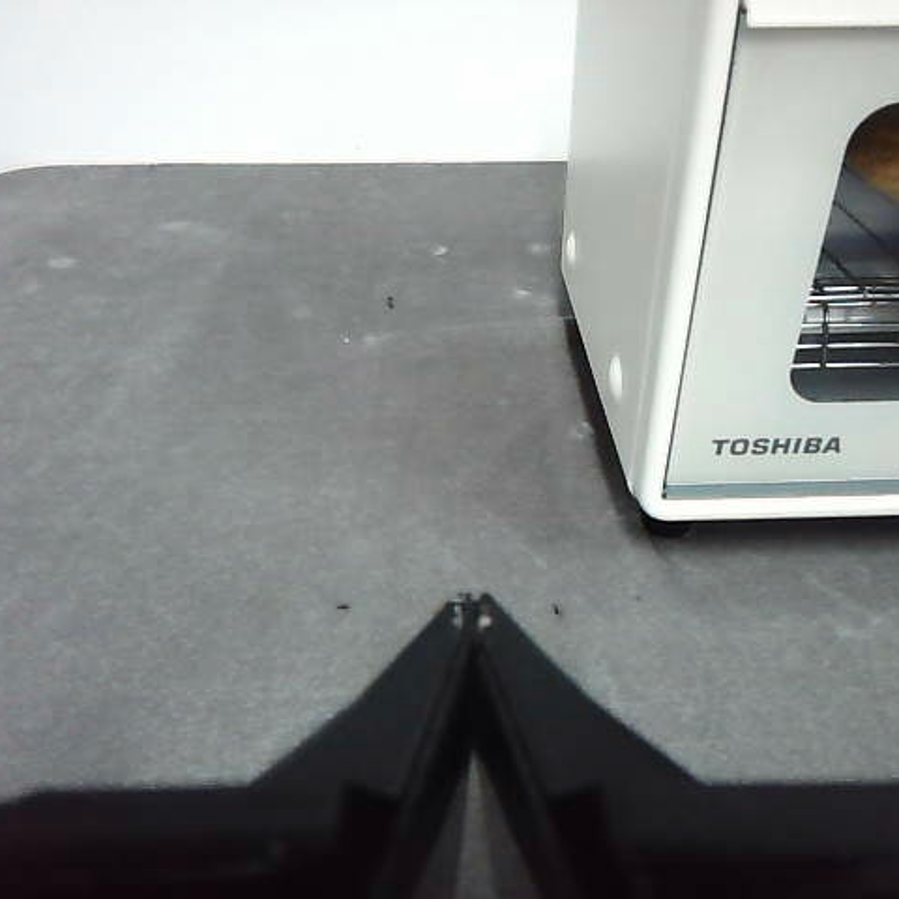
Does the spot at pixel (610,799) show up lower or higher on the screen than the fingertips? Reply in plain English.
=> The spot at pixel (610,799) is lower in the image.
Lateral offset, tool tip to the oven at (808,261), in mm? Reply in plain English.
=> Lining my fingers up with the oven at (808,261) takes a sideways move of 90 mm to the right.
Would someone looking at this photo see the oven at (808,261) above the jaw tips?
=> Yes.
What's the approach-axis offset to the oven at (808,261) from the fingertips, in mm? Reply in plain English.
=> Counting only the direction the gripper points, the oven at (808,261) is ahead of the jaw tips by 129 mm.
